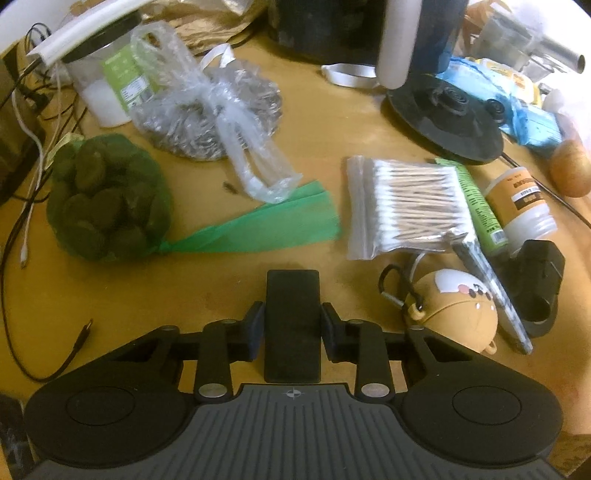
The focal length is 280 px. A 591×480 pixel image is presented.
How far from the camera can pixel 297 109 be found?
0.718ft

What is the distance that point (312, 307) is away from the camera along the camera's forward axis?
0.414 feet

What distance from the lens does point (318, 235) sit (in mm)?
172

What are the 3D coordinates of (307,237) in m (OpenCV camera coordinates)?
(0.007, -0.004, 0.171)

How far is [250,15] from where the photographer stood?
0.259 m

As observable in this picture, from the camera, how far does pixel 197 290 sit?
6.16 inches

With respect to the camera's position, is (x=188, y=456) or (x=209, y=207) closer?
(x=188, y=456)

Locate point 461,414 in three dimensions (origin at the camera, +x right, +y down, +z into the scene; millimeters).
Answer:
(38, 39, 45)

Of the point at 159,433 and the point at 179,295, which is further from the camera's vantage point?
the point at 179,295

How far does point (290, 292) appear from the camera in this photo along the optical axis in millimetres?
129

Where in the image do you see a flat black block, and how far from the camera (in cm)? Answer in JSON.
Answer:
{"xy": [293, 325], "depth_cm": 12.3}

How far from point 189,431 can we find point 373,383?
0.152 feet

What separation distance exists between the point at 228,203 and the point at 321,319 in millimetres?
107

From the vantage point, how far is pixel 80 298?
14.6cm

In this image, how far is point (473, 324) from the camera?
0.112m

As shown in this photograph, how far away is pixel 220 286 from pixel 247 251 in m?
0.028

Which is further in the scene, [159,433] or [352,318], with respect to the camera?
[352,318]

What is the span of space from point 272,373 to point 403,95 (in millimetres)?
251

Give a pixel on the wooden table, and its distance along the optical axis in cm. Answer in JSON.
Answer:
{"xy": [207, 281], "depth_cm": 15.9}
